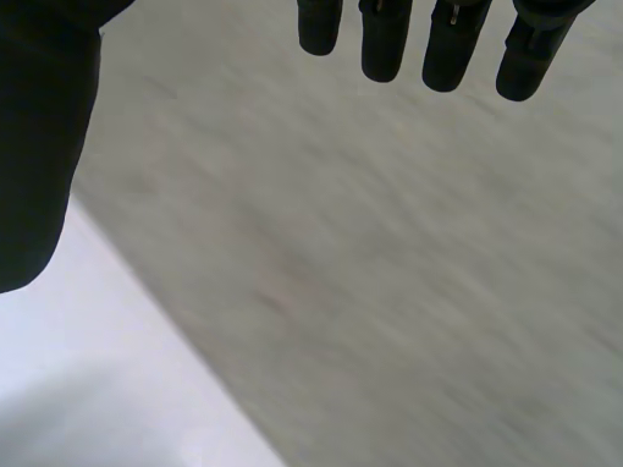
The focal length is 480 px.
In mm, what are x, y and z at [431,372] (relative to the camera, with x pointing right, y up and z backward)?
(140, -162, -560)

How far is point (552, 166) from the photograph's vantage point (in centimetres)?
55.2

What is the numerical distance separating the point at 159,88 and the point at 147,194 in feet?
0.42

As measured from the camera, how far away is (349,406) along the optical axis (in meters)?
0.57

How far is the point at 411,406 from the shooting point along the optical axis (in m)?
0.56

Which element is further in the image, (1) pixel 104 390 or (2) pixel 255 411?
(2) pixel 255 411

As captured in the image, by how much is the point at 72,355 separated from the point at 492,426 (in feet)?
1.51

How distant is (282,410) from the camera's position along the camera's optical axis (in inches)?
22.44

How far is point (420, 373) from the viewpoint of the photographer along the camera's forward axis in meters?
0.56

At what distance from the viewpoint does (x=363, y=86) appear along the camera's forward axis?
0.56 meters

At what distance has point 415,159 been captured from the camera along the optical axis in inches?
22.05

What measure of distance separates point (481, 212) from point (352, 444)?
311mm

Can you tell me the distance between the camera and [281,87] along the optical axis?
0.57 metres

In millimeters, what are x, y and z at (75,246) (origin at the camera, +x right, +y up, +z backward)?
(-245, -13, -489)

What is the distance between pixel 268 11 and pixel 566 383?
1.807 feet

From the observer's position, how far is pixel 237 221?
1.876ft

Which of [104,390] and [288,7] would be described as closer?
[104,390]

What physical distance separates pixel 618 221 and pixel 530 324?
0.493ft

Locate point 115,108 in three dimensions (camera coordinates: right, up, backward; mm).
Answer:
(-238, 152, -580)

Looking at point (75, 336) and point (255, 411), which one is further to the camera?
point (255, 411)

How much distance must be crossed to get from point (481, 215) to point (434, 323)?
13.5 cm
